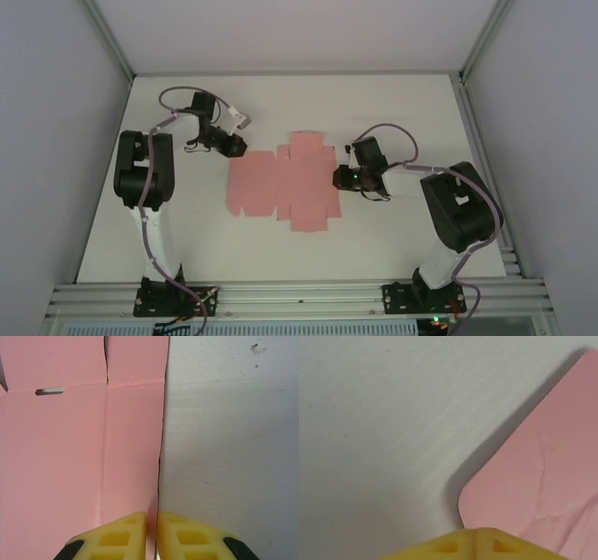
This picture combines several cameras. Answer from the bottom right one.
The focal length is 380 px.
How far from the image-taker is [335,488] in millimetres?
102

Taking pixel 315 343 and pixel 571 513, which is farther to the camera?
pixel 571 513

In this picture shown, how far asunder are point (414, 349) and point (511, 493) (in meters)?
0.051

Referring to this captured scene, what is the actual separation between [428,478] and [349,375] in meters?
0.036

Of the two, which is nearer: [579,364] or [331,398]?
[331,398]

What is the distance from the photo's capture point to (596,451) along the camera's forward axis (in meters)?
0.125

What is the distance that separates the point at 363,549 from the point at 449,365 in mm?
55

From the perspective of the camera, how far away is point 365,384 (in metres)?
0.103

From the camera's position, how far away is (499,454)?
4.52 inches

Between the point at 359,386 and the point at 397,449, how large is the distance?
20 millimetres

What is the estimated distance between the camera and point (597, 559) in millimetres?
125

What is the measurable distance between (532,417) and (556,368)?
0.019m

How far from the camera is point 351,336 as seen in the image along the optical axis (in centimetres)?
10.2

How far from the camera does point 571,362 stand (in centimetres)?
12.2

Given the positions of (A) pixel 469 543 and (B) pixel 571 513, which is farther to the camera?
(B) pixel 571 513

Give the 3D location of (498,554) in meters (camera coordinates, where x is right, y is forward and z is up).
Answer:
(0.010, 0.078, -0.021)

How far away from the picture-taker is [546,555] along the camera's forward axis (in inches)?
3.02

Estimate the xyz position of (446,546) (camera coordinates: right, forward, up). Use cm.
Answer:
(0.0, 8.4, -2.1)

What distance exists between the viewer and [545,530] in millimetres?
119

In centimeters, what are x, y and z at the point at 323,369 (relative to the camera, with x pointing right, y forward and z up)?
(-3.3, 10.0, 2.1)
